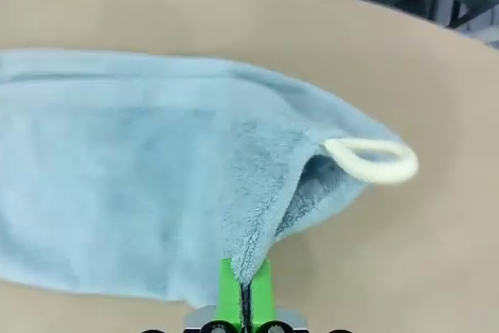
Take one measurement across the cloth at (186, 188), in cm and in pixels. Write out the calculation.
Real size ≈ 18.4 cm
Edge pixels: (179, 300), (196, 59)
Size in the image = √((196 - 179)² + (300 - 59)²) = 242 px
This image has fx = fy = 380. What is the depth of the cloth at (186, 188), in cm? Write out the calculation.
Depth = focal length · real size / size in the image = 380 · 18.4 / 242 = 28.9 cm
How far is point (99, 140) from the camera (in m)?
0.270
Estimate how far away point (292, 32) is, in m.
0.272
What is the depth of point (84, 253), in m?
0.282
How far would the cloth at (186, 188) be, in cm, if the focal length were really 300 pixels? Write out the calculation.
Depth = focal length · real size / size in the image = 300 · 18.4 / 242 = 22.8 cm
